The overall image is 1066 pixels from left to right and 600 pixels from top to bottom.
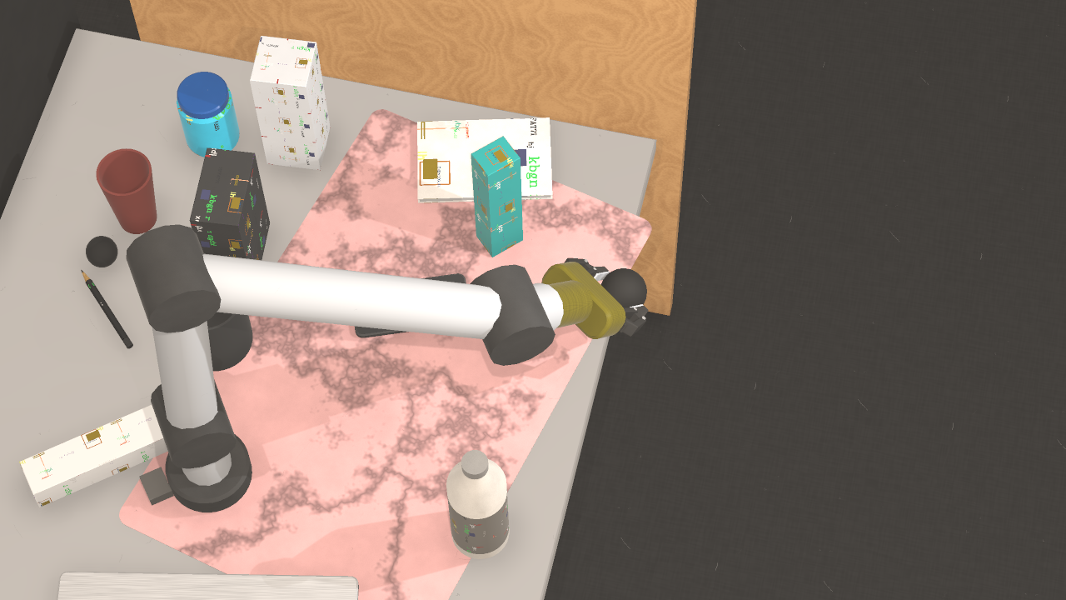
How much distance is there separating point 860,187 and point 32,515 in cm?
169.2

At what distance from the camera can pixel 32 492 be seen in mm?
2802

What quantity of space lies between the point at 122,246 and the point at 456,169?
43.6 centimetres

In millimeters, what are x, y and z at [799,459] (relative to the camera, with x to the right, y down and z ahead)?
(422, 252, 3753)

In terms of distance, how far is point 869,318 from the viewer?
152.43 inches

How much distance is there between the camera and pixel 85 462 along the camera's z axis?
2.820 metres

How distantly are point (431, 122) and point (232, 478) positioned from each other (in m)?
0.561

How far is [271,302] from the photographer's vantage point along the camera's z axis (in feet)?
8.093

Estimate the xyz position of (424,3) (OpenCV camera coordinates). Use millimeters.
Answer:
(-149, -407, 3265)

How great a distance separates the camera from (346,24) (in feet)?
11.007

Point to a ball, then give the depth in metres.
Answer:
(625,287), 2.826 metres

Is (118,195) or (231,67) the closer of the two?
(118,195)

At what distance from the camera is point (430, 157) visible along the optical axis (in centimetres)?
305.2

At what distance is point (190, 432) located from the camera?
2.669m

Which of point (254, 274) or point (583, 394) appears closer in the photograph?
point (254, 274)

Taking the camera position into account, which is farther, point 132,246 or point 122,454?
point 122,454

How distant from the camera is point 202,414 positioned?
265.3 cm

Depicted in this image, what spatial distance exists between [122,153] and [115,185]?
0.055m

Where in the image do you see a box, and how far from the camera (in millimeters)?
(231, 206), 2836 millimeters
